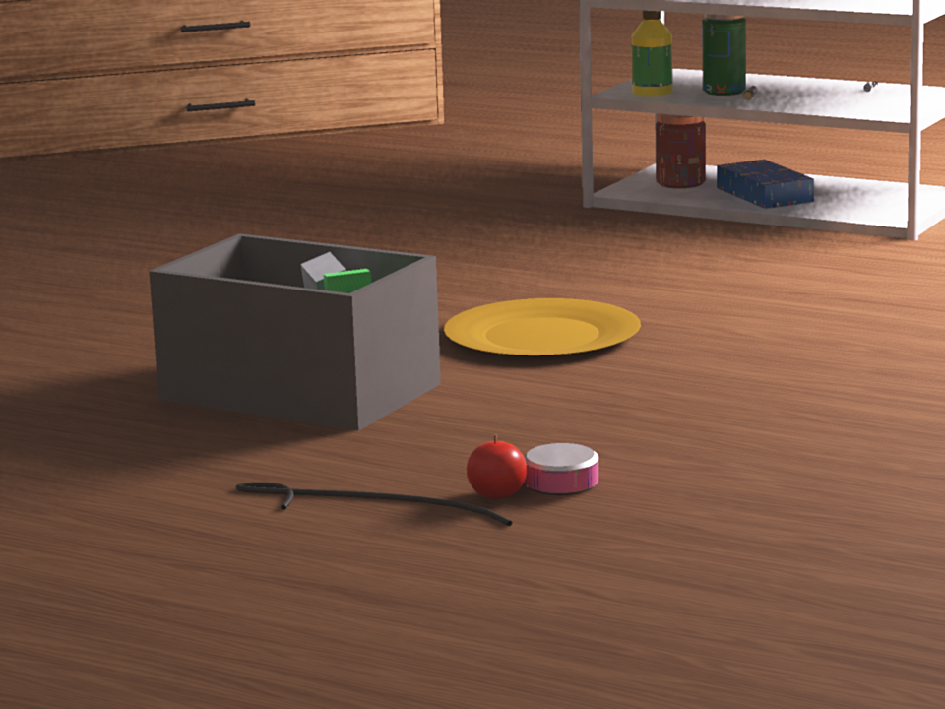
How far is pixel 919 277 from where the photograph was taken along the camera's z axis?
11.488 ft

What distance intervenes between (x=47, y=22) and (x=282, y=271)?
142.2 centimetres

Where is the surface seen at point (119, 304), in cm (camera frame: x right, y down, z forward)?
(-51.3, -7.2, 350.0)

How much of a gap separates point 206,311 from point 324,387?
0.186 metres

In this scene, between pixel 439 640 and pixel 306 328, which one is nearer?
pixel 439 640

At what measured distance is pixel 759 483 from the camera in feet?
8.886

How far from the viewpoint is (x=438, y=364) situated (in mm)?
3083

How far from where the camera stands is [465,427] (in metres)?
2.926

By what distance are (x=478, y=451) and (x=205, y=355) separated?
493 millimetres

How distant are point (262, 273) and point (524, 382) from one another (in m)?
0.381

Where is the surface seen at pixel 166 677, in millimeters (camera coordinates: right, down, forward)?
(-287, 304, 2266)

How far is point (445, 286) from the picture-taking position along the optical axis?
353.9cm

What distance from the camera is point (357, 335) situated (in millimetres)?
2900

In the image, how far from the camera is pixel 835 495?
266.5 centimetres

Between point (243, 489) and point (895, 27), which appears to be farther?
point (895, 27)

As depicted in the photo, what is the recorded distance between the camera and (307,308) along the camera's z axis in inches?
114.78
